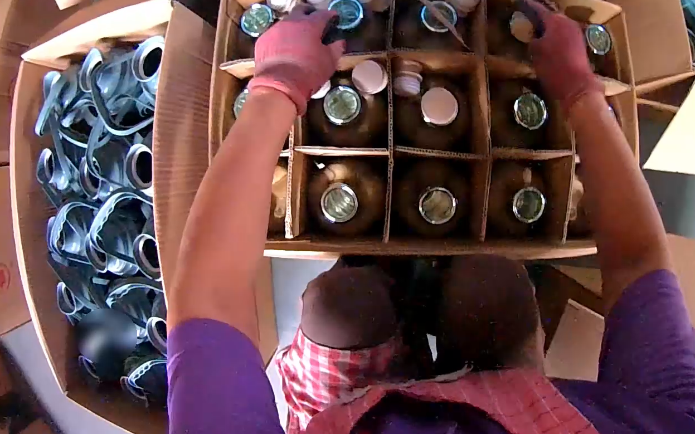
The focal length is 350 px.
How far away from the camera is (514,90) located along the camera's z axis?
0.431 meters

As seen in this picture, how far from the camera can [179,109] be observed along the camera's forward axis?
38.0 centimetres

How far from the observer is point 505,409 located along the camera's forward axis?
209mm

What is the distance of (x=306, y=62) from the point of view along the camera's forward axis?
314mm

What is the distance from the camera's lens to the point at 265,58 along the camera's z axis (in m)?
0.318

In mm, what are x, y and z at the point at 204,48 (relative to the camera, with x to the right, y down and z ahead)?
(-204, -224, 407)

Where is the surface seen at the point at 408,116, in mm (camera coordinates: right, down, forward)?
(80, -132, 436)

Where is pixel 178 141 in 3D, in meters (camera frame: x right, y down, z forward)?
(-0.214, -0.087, 0.390)

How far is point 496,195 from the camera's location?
1.423 ft

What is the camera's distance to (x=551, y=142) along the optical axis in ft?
1.447

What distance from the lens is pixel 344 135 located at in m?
0.433

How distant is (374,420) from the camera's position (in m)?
0.247
